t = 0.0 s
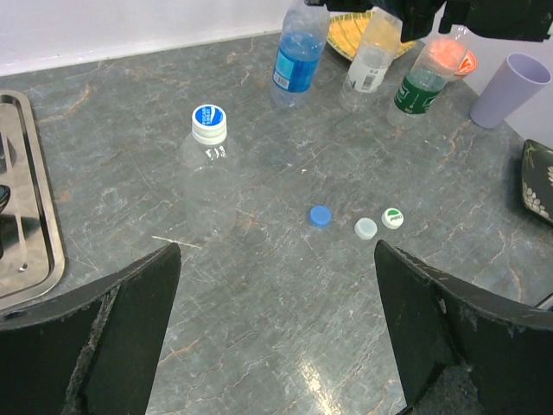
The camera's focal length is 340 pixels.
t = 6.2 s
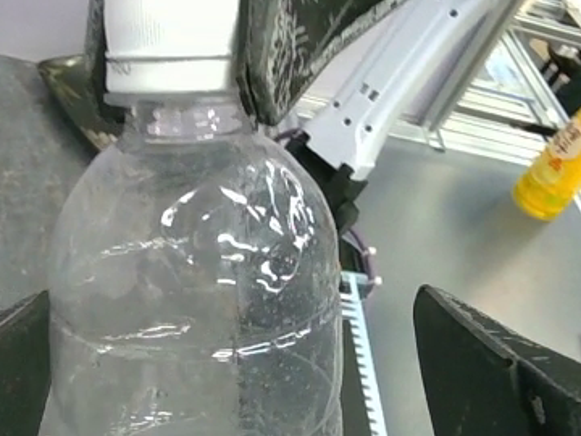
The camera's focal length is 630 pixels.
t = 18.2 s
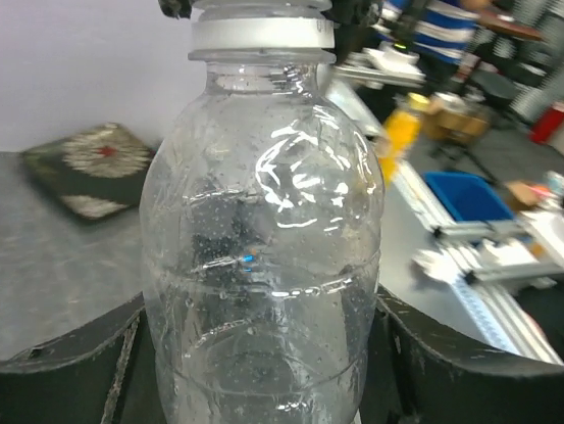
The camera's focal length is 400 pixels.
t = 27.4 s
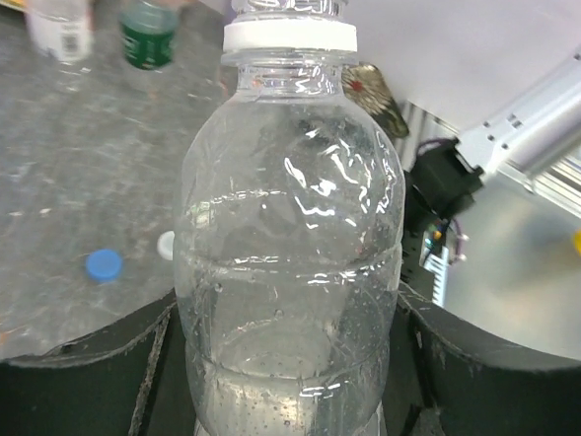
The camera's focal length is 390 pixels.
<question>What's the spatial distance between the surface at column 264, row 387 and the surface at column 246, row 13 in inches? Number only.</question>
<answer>3</answer>
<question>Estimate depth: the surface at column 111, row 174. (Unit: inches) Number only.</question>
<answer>18</answer>
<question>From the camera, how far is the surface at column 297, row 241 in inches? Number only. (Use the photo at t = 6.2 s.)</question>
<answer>5</answer>
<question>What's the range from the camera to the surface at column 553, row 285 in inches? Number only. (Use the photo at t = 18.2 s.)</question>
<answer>34</answer>
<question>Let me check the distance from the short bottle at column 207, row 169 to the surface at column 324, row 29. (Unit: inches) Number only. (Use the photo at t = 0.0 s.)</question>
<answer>12</answer>
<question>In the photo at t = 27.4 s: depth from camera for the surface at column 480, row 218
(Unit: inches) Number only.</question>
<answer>26</answer>
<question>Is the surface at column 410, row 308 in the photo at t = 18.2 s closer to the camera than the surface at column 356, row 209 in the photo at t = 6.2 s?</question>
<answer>yes</answer>
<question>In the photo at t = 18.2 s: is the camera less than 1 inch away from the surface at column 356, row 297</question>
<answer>no</answer>
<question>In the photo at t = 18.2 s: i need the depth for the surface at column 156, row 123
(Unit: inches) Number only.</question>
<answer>30</answer>
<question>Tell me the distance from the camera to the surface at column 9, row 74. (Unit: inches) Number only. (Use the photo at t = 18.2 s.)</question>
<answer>24</answer>
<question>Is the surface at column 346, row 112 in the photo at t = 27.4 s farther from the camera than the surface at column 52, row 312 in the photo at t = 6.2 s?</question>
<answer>no</answer>
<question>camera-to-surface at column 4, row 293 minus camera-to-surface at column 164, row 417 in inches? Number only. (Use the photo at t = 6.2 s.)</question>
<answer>16</answer>
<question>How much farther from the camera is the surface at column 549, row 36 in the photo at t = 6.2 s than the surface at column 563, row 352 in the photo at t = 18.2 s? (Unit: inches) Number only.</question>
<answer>20</answer>
